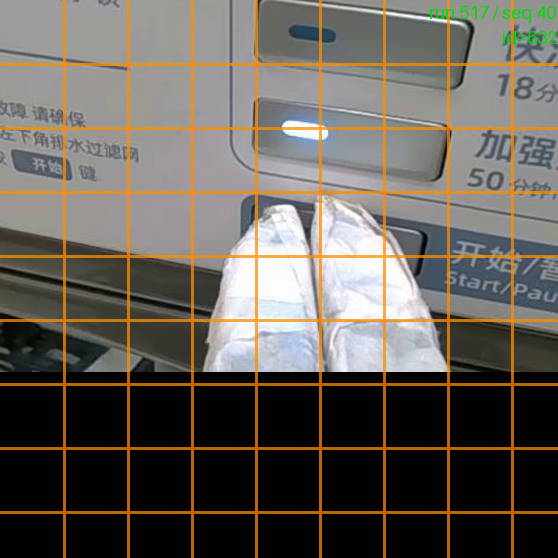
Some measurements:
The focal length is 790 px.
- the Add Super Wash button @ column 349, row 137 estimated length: 31 mm
